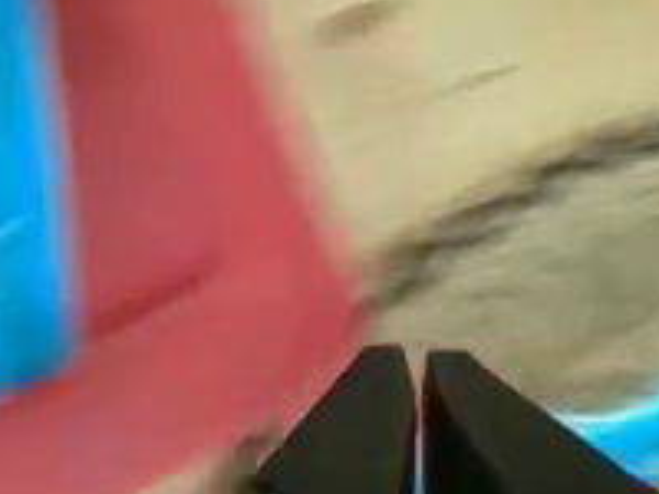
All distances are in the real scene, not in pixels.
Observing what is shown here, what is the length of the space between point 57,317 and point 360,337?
0.092m

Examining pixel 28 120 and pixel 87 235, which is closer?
pixel 28 120

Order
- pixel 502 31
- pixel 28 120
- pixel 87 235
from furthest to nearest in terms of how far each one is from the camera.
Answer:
pixel 502 31
pixel 87 235
pixel 28 120

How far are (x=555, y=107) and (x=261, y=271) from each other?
0.098m

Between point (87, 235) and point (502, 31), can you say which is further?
point (502, 31)

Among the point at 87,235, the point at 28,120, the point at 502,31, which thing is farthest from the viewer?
the point at 502,31

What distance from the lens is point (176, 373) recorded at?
11.42 inches

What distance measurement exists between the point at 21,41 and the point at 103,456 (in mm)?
117

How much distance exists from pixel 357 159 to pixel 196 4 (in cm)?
6.1

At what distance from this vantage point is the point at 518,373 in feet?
1.055

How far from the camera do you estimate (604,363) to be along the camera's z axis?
33.1 cm

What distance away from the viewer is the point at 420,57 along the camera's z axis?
29.2cm

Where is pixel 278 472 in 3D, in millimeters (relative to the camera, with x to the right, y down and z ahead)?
(-4, 16, 77)

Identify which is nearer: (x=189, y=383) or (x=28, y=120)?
(x=28, y=120)

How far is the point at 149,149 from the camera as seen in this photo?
0.895 ft

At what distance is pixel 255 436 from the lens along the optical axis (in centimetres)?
30.1

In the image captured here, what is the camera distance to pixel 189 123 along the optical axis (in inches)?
10.81

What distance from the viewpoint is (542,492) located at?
2.91 inches

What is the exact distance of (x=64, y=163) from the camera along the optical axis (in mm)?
266

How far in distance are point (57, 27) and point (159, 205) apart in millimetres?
52

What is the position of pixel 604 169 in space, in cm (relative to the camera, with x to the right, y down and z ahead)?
(8.1, -2.3, 31.7)

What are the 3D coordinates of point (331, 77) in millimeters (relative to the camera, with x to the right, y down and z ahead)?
(0, -46, 285)

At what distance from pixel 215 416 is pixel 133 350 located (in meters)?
0.031
